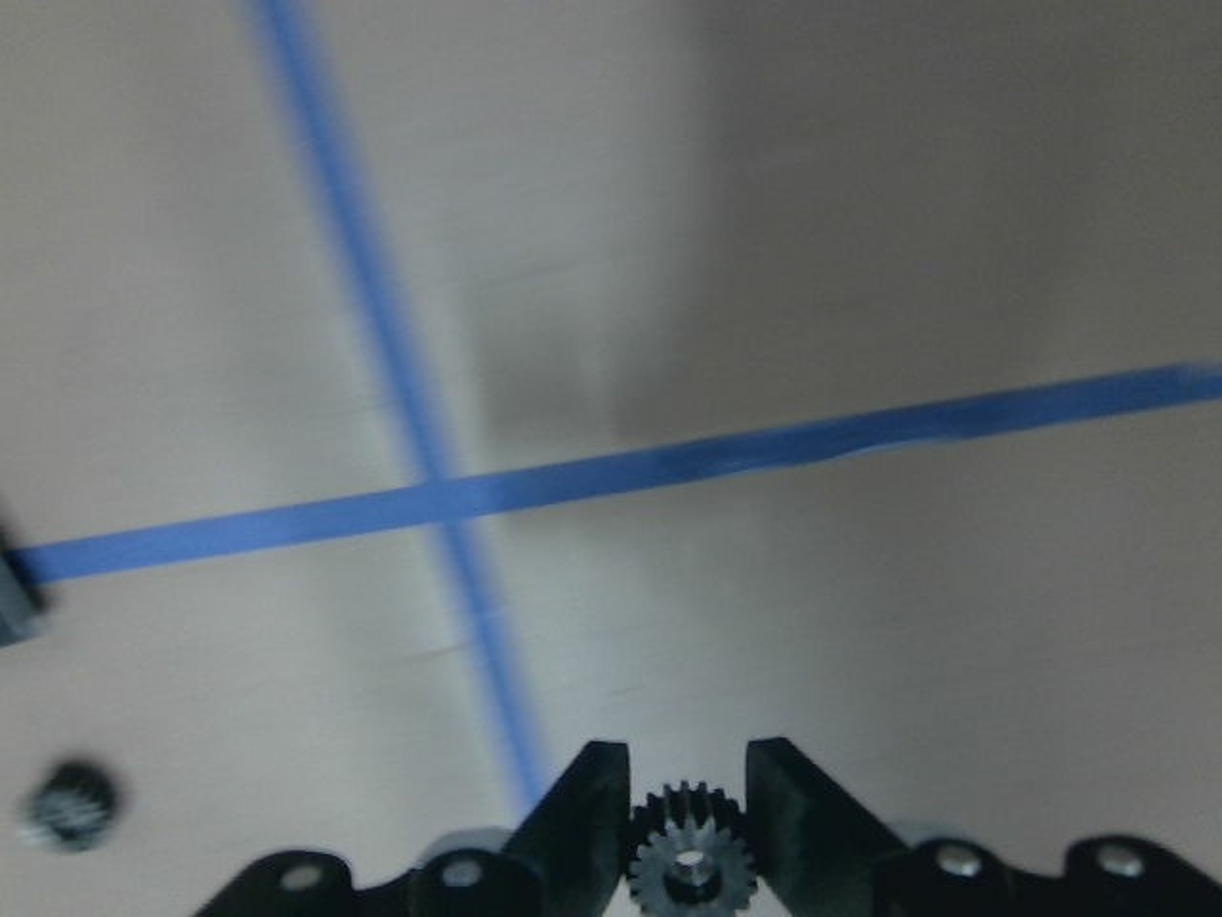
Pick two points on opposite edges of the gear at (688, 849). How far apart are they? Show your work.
True size ≈ 1.8 cm
Edges: (631, 849), (747, 849)
Apparent size = 747 - 631 = 116 px
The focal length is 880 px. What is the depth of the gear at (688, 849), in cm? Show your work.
Depth = focal length · true size / apparent size = 880 · 1.8 / 116 = 13.7 cm
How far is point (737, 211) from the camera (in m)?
0.186
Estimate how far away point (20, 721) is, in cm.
22.8
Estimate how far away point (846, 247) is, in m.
0.188
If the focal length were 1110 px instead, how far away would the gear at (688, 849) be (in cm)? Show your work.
Depth = focal length · true size / apparent size = 1110 · 1.8 / 116 = 17.2 cm
